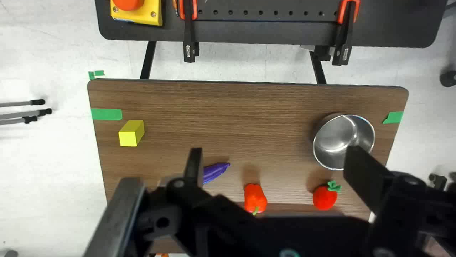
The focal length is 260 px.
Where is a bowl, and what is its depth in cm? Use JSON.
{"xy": [344, 130], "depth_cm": 54.6}
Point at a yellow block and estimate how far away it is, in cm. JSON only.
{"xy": [132, 131], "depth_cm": 46.6}
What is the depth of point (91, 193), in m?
1.402
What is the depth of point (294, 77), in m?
1.155
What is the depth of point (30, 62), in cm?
112.1
